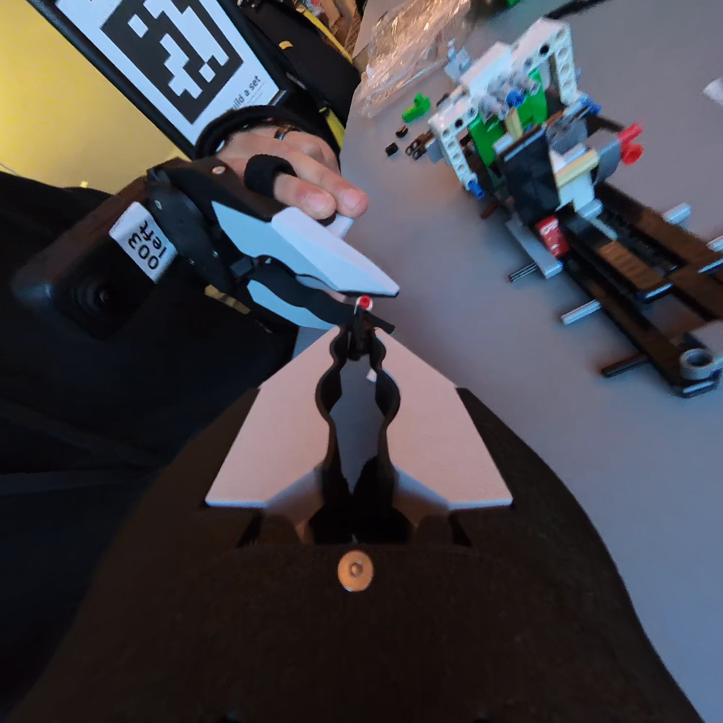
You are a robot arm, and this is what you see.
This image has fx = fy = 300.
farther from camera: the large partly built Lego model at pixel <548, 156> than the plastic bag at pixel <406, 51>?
No
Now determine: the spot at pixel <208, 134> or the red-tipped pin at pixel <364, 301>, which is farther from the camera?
The spot at pixel <208, 134>
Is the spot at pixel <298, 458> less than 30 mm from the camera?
No
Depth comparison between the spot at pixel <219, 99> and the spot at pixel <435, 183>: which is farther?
The spot at pixel <219, 99>
